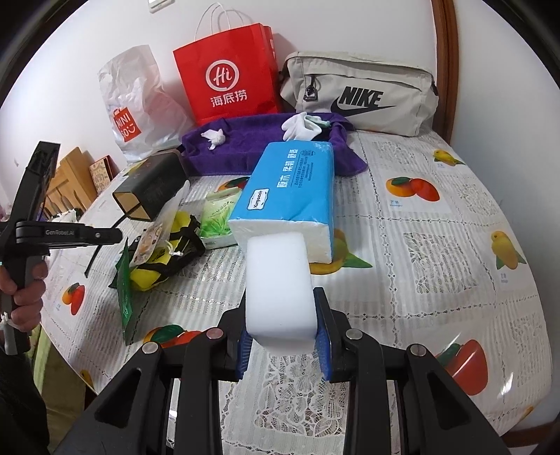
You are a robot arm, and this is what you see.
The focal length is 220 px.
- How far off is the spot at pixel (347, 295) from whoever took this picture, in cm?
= 17.7
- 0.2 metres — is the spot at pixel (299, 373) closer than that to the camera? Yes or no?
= Yes
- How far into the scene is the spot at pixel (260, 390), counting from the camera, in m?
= 0.132
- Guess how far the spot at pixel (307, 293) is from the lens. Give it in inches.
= 3.5
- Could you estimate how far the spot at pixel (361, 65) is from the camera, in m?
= 0.326
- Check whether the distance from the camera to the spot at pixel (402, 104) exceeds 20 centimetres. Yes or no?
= Yes
